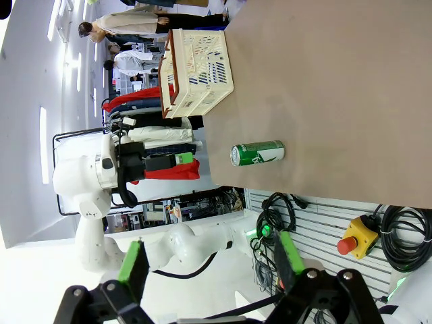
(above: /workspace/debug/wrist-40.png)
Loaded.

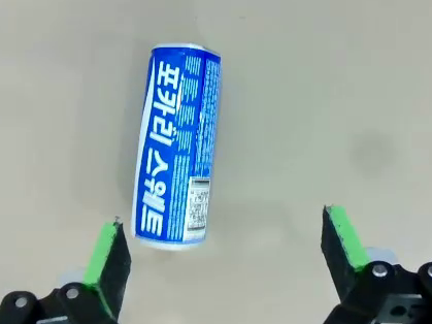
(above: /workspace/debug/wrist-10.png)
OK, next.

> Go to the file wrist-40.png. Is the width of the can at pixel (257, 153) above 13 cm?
no
